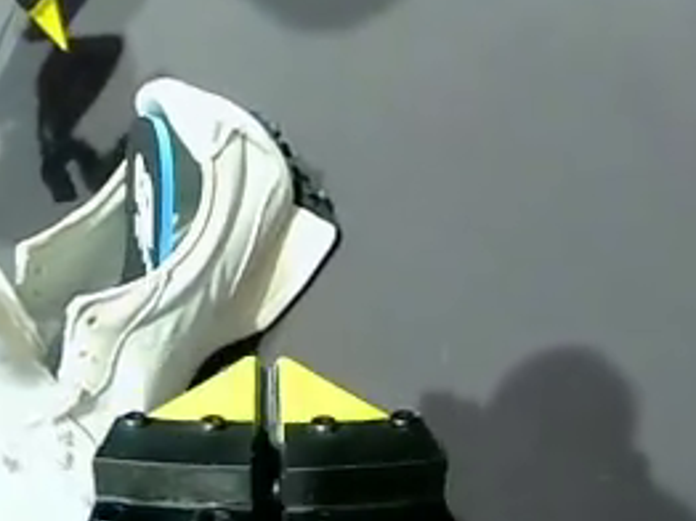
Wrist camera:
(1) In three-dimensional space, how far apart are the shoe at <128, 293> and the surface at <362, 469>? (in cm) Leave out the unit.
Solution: 16.7
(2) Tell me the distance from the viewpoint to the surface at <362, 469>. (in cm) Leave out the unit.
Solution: 8.6
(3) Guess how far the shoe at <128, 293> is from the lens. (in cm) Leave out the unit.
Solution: 22.4
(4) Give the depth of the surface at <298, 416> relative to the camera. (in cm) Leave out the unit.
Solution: 9.9
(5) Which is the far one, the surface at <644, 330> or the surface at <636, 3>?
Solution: surface at <636, 3>
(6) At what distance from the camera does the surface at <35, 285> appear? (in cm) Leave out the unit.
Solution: 24.3
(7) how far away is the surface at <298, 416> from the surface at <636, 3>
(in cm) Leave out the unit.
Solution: 35.1
